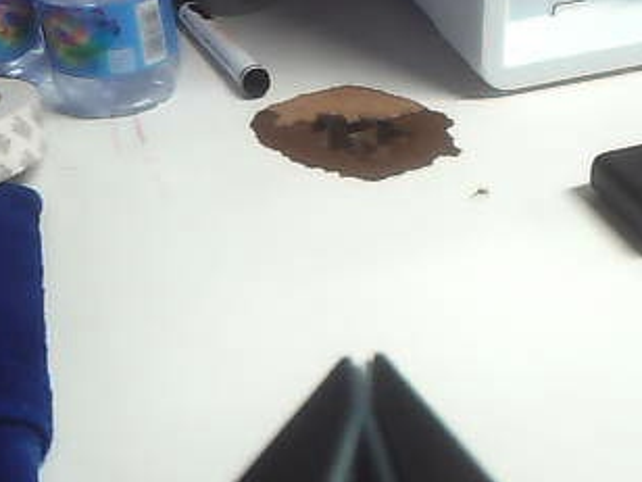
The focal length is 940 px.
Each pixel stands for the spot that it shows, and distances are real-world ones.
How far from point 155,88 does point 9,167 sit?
108 mm

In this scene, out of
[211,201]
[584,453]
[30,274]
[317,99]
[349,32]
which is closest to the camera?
[584,453]

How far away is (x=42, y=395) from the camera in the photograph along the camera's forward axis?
32.0 cm

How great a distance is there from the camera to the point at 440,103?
48.0 centimetres

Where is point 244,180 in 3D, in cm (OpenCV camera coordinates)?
(-3.5, -2.8, 43.5)

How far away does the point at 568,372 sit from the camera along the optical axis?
323mm

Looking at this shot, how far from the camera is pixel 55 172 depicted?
45.6 centimetres

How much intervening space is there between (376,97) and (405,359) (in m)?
0.195

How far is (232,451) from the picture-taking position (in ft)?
1.017

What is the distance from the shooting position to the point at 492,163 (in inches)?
16.89

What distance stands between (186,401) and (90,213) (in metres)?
0.129

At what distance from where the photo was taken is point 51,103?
507mm

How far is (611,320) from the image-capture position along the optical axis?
1.116 ft

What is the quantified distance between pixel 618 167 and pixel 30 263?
236 mm

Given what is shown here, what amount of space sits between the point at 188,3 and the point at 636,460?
400 millimetres

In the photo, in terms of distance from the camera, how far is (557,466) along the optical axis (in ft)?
0.960

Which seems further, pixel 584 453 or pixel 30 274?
pixel 30 274

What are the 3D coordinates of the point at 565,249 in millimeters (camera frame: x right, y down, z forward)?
(98, 3, 375)

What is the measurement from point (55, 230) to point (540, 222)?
20.8cm

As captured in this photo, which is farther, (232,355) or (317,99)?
(317,99)

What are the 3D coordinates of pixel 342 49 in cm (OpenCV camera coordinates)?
(1.3, -11.2, 54.2)

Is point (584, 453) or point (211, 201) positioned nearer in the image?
point (584, 453)

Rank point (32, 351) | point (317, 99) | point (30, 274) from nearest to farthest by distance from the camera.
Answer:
point (32, 351) < point (30, 274) < point (317, 99)
